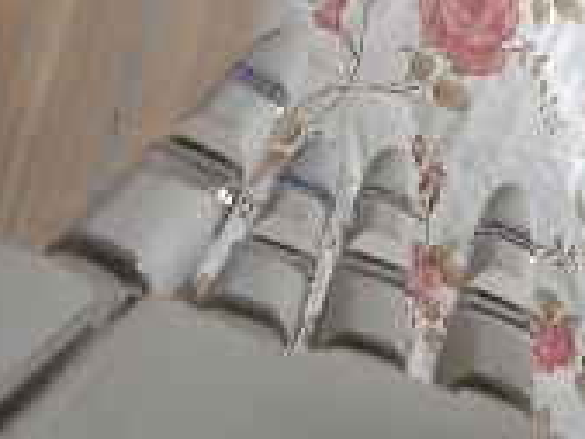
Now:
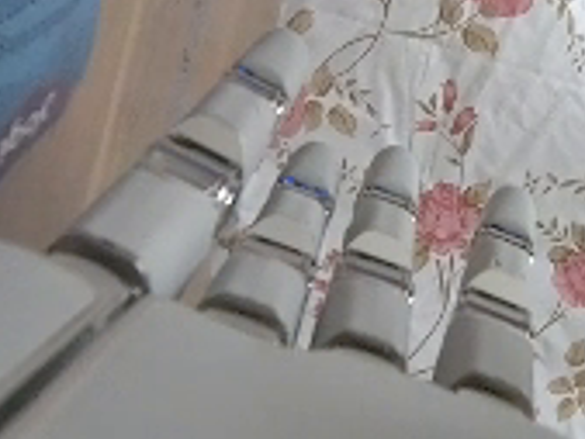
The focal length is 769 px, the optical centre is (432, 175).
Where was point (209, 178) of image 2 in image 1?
on the gripper
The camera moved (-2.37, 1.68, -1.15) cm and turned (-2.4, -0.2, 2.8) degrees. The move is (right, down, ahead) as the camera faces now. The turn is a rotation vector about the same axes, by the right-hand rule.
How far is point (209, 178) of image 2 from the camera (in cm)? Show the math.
Match in image 1: it moves with the camera, so can't triangulate
Depth by eye ≈ 12.5 cm
